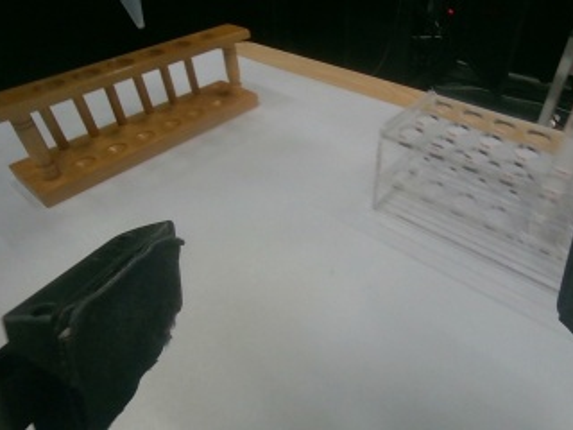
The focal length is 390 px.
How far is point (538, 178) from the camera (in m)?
0.235
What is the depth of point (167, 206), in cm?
32.2
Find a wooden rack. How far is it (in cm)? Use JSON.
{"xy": [61, 169], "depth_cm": 33.8}
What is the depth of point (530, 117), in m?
1.733
